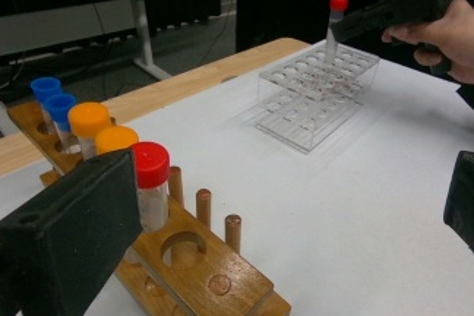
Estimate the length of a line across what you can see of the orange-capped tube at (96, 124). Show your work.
True size: about 2.0 cm
Edge pixels: (75, 135), (109, 119)
Size in the image = sqrt((109 - 75)^2 + (135 - 119)^2) = 38 px
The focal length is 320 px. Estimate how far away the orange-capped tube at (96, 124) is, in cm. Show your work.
Distance = focal length * true size / size in the image = 320 * 2.0 / 38 = 16.8 cm
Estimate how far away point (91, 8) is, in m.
1.495
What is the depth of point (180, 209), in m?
0.180
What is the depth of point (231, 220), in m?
0.190
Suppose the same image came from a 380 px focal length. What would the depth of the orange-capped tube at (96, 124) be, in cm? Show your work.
Distance = focal length * true size / size in the image = 380 * 2.0 / 38 = 20.0 cm
